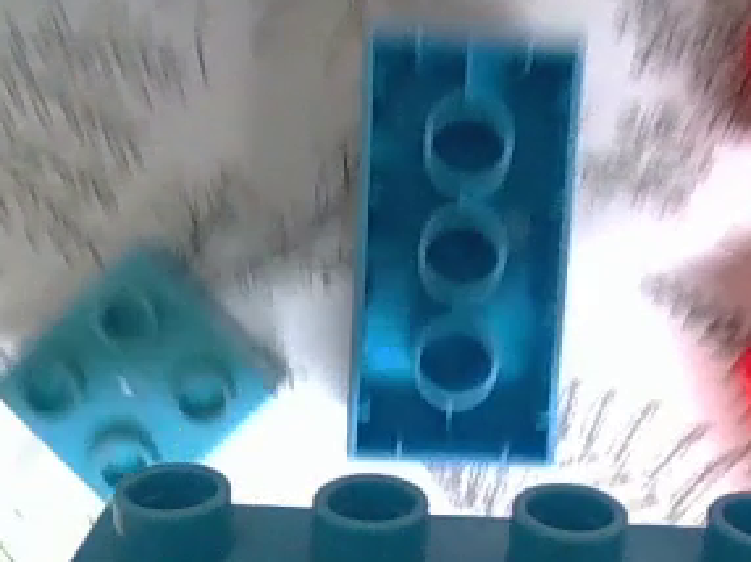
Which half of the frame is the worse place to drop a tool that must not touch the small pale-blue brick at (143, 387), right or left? left
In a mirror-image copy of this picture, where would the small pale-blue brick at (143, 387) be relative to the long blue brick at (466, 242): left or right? right
